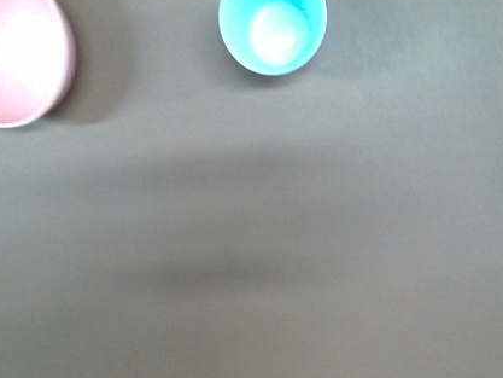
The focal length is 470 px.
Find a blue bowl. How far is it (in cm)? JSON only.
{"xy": [272, 11], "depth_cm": 39.9}
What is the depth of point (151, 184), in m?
0.460
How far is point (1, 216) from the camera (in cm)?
48.6
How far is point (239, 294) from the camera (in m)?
0.486
